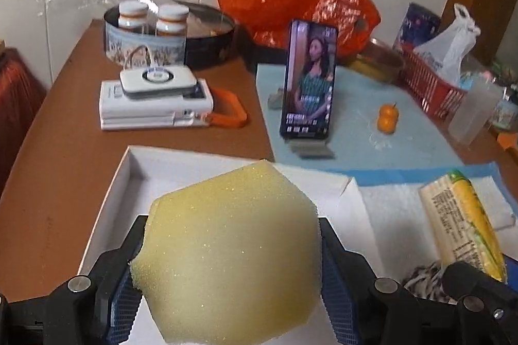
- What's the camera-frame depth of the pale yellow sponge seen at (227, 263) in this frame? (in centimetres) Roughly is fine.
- 8 centimetres.
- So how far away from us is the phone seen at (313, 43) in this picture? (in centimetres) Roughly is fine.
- 39 centimetres.
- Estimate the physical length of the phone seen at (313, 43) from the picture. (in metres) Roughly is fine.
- 0.16 metres.
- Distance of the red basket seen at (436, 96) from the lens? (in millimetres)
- 571 millimetres.
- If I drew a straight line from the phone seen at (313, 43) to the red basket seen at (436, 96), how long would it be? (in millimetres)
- 376 millimetres.
